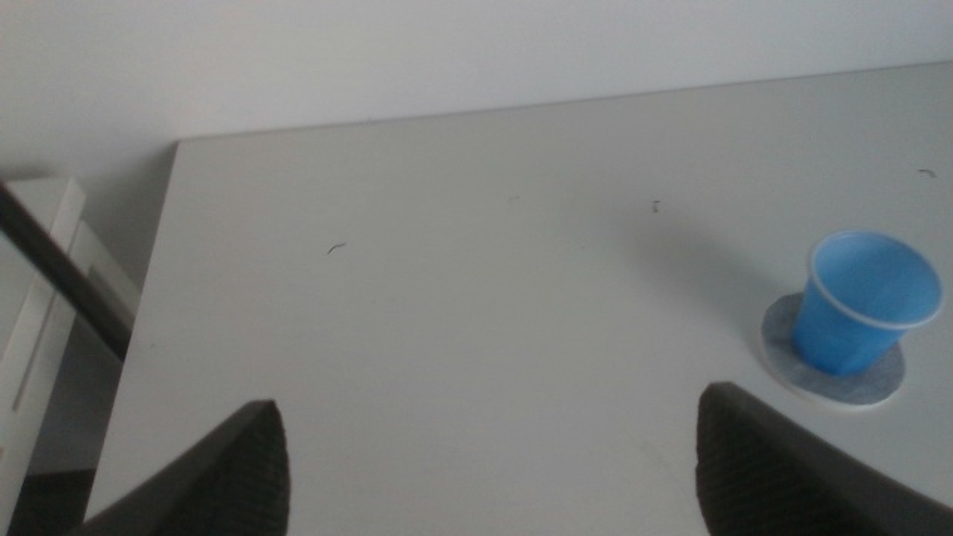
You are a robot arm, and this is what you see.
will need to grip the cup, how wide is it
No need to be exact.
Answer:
9 cm
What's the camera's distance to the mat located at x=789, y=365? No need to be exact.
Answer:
43 cm
